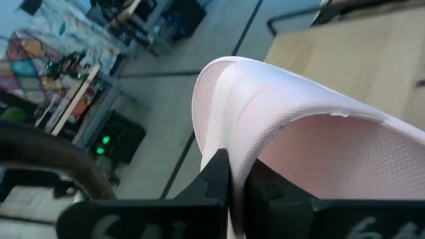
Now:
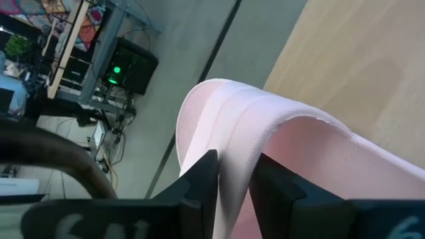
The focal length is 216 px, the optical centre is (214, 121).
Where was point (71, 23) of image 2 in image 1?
[69, 98]
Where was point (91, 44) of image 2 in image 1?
[81, 116]
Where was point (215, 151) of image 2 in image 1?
moved
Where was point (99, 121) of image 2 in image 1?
[78, 191]
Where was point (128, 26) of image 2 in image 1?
[120, 102]
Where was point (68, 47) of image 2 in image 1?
[62, 119]
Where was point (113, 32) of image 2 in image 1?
[107, 107]
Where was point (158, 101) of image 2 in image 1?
[143, 170]
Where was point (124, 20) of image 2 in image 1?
[118, 97]
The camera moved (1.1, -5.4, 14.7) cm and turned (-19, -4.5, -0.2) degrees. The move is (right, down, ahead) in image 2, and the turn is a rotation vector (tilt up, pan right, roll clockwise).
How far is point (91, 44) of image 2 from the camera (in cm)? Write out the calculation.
Same point in image 1: (81, 116)
Lens distortion: small
Without the rotation = (81, 116) rotated by (19, 4.5, 0.2) degrees = (96, 42)
Parallax in x = 96 - 91 = 5 px, too small to triangulate
Depth by eye ≈ 410.0 cm
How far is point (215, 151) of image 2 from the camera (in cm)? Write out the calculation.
Same point in image 1: it moved, so can't triangulate
Depth by eye ≈ 10.2 cm
